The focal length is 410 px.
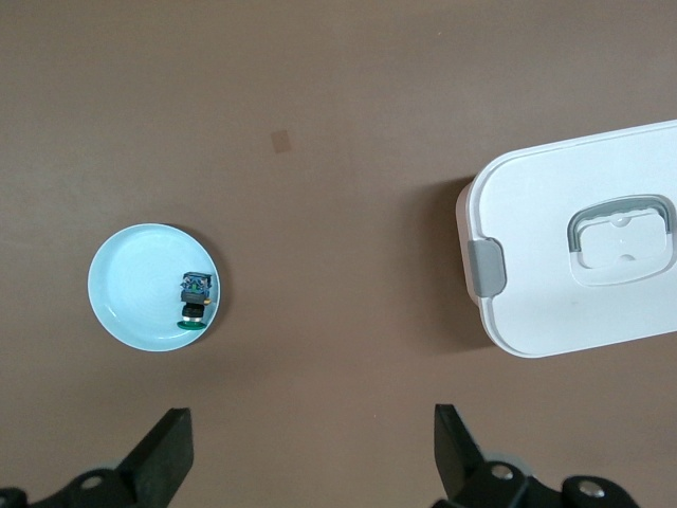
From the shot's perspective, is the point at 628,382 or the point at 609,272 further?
the point at 628,382

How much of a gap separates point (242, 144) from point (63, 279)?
32.7cm

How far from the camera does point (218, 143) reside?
57.5 centimetres

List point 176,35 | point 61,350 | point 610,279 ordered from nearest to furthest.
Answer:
1. point 610,279
2. point 176,35
3. point 61,350

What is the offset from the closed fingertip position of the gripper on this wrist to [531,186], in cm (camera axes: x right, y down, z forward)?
(21.7, -14.1, 28.0)

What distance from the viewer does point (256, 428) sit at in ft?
2.067

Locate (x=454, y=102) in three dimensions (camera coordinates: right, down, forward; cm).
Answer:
(16.0, -22.2, 58.0)

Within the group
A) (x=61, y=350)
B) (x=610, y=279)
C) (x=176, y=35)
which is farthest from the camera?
(x=61, y=350)

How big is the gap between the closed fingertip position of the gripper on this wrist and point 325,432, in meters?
0.515

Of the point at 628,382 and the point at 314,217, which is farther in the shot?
the point at 628,382

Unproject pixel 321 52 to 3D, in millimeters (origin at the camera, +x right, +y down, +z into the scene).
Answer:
(-29, -286, 565)

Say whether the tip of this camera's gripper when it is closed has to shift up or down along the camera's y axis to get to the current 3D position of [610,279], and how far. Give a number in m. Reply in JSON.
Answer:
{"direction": "up", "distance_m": 0.038}

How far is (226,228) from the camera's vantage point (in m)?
0.591

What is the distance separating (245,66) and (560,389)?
2.217 ft

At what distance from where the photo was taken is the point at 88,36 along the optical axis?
55.1cm

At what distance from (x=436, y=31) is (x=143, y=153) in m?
0.445

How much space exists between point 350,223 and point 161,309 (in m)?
0.304

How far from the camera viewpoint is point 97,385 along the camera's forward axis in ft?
2.010

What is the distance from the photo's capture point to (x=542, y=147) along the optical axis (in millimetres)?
440

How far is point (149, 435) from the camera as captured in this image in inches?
5.01

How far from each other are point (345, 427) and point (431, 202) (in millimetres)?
367

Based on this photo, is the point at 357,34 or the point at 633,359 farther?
the point at 633,359

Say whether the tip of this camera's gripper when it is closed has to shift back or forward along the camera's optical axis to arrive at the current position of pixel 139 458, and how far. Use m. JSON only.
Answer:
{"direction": "back", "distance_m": 0.049}

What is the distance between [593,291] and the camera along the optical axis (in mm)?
463

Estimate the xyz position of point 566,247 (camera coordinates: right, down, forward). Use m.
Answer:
(0.251, -0.013, 0.456)

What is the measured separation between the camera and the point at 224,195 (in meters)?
0.585

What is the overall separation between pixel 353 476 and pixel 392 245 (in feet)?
1.222
